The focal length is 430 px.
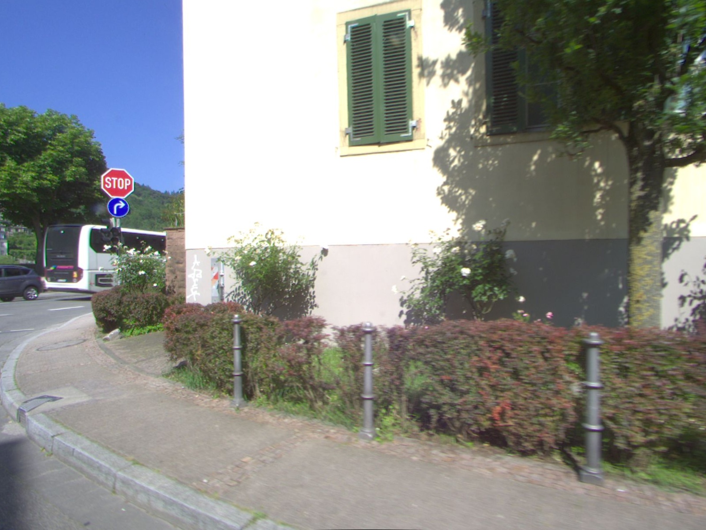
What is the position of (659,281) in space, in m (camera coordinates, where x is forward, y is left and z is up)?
(3.87, -2.80, -0.15)

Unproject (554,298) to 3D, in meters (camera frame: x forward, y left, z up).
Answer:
(5.73, -2.72, -0.44)

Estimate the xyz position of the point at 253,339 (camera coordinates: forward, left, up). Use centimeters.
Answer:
(444, 101, -73)

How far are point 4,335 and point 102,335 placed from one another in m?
3.48

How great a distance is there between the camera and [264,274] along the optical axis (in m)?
6.42

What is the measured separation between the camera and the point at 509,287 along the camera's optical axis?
17.5 ft

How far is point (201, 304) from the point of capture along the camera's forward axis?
6596mm

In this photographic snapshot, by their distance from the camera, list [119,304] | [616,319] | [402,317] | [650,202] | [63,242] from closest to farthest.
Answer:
[650,202] → [616,319] → [402,317] → [119,304] → [63,242]

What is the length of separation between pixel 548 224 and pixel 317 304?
11.9 ft

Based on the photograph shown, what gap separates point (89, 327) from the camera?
1141cm

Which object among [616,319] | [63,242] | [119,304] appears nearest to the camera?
[616,319]

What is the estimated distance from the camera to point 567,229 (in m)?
5.69

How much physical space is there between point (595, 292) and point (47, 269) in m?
22.9

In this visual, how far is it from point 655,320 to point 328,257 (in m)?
4.42

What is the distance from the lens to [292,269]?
662cm

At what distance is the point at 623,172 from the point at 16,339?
1275cm

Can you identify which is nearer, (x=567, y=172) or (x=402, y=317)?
(x=567, y=172)

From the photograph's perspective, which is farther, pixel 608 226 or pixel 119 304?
pixel 119 304

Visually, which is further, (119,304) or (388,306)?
(119,304)

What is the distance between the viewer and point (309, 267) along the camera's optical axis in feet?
23.0

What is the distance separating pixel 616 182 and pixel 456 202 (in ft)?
6.69

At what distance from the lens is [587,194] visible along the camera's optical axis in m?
5.60

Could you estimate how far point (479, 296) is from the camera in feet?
17.3
